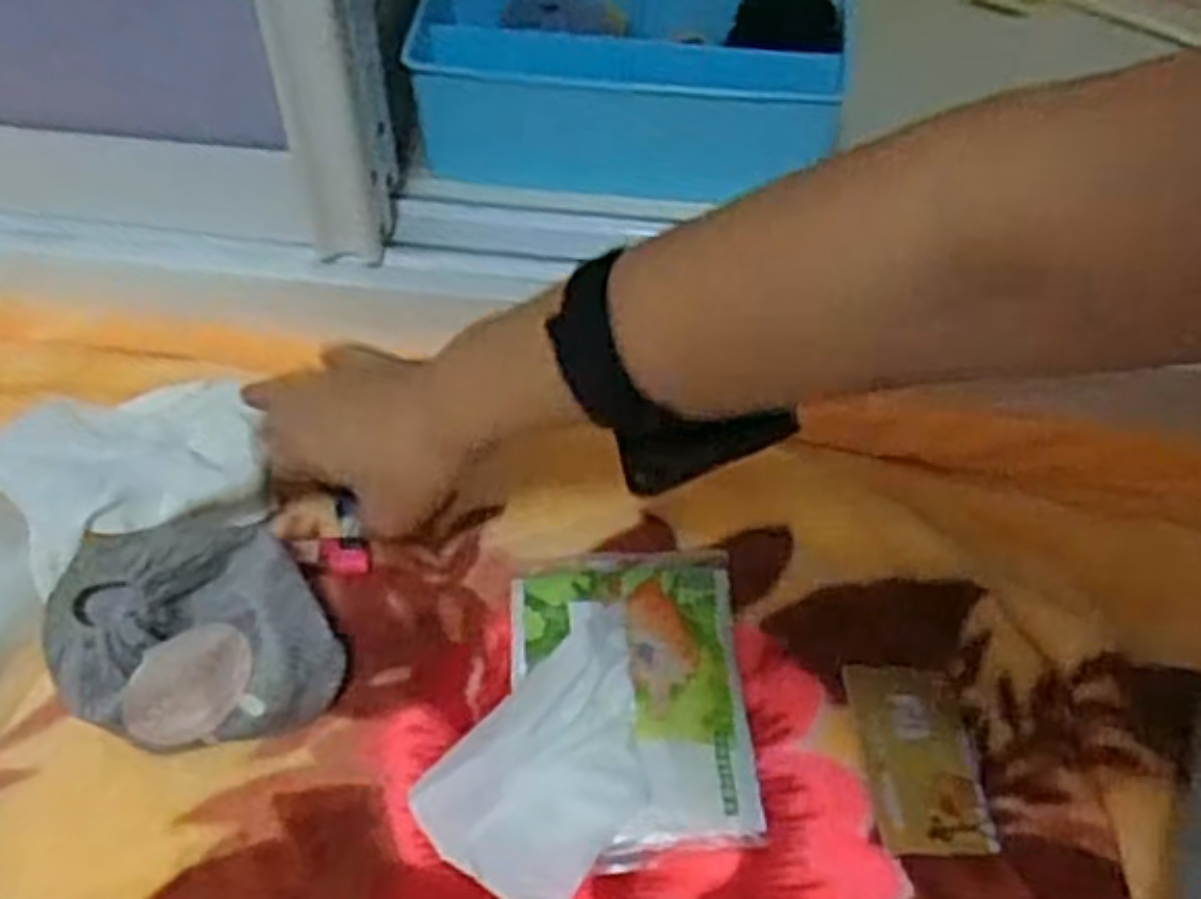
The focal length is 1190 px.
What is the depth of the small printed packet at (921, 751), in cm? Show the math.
Edge pixels: (897, 669), (943, 858)
True size ~ 8.5 cm
Size in the image = sqrt((943 - 897)**2 + (858 - 669)**2) = 195 px
Distance from the camera = focal length * true size / size in the image = 1190 * 8.5 / 195 = 51.9 cm
